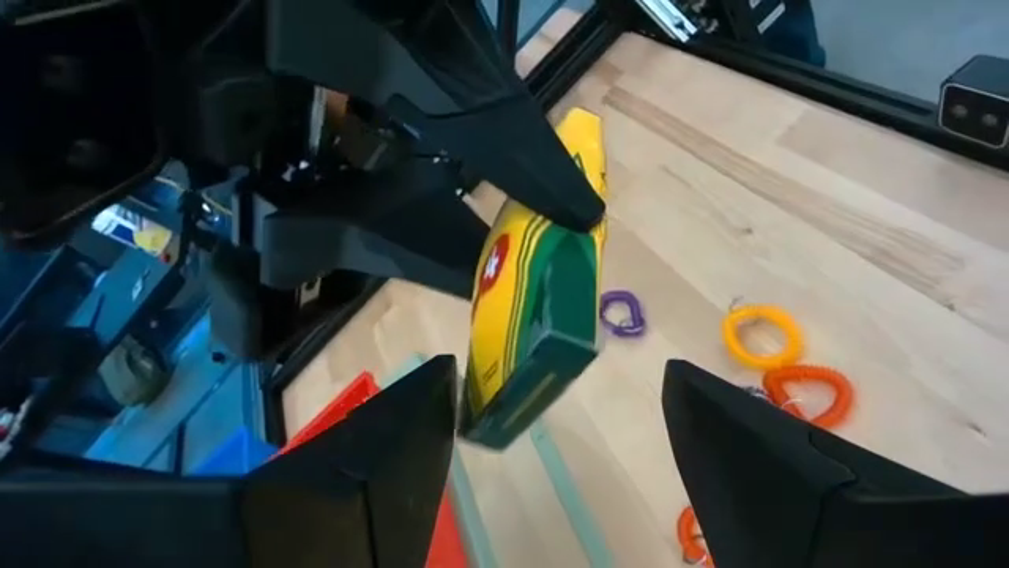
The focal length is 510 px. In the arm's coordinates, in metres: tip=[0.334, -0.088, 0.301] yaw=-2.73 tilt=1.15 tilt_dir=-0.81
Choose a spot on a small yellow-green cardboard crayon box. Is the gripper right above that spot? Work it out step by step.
Small yellow-green cardboard crayon box: pixel (533, 298)
Spot straight below the gripper: (556, 379)
Offset right in the image ≈ 0.004 m
Offset up in the image ≈ 0.011 m
Image right, in the arm's axes = (cos(yaw), sin(yaw)) = (cos(-2.73), sin(-2.73)) = (-0.916, -0.400)
Image up, in the arm's axes = (-sin(yaw), cos(yaw)) = (0.400, -0.916)
Move = offset right × image right + offset up × image up = 0.004 × (-0.916, -0.400) + 0.011 × (0.400, -0.916) = (0.001, -0.012) m
New position = tip + move = (0.334, -0.088) + (0.001, -0.012) = (0.335, -0.100) m
Length of the move = √(0.001² + (-0.012)²) = 0.012 m
Lined up (within 0.02 m)? 0.012 < 0.02, so yes
